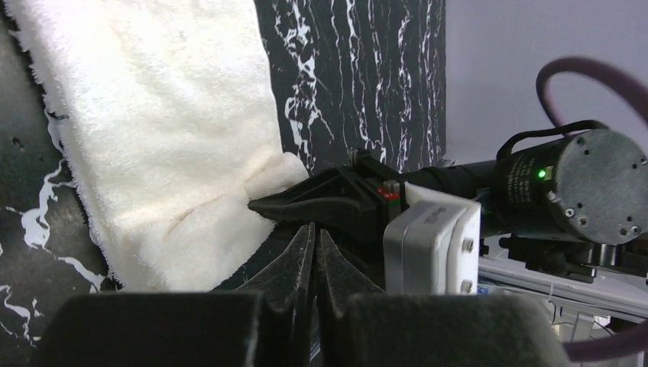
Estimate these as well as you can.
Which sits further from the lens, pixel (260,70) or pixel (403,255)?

pixel (260,70)

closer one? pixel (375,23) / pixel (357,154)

pixel (357,154)

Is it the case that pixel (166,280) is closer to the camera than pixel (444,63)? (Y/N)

Y

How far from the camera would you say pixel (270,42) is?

about 29.0 cm

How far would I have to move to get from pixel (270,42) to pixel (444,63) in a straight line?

about 53.8 cm

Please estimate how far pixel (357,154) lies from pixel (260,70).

about 10.1 cm

